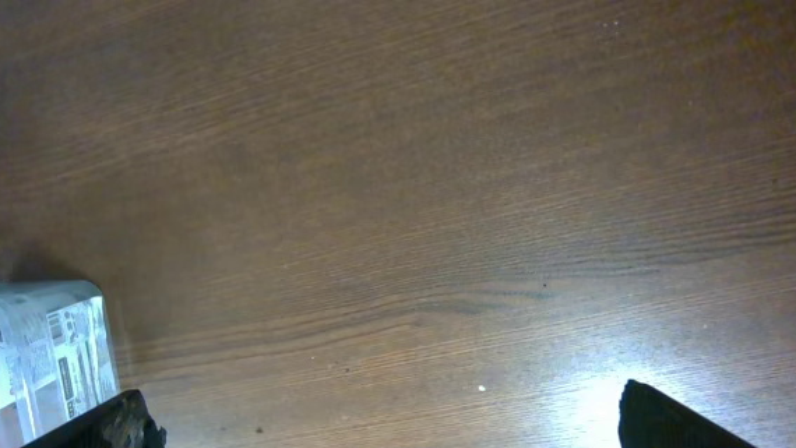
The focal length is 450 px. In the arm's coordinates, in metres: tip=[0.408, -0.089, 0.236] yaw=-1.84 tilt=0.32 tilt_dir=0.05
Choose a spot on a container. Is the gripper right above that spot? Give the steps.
Container: at (21, 374)
Spot straight below the gripper: (401, 255)
Gap right in the picture ≈ -0.236 m
Gap up in the picture ≈ -0.070 m
Picture right, in the arm's axes = (cos(yaw), sin(yaw)) = (cos(-1.84), sin(-1.84)) = (-0.266, -0.964)
Picture up, in the arm's axes = (-sin(yaw), cos(yaw)) = (0.964, -0.266)
Move = gap right × picture right + gap up × picture up = -0.236 × (-0.266, -0.964) + (-0.070) × (0.964, -0.266) = (-0.005, 0.246) m
Target = tip + move = (0.408, -0.089) + (-0.005, 0.246) = (0.403, 0.157) m
Distance to move = √((-0.005)² + 0.246²) = 0.246 m
Lined up (within 0.02 m)? 0.246 ≥ 0.02, so no
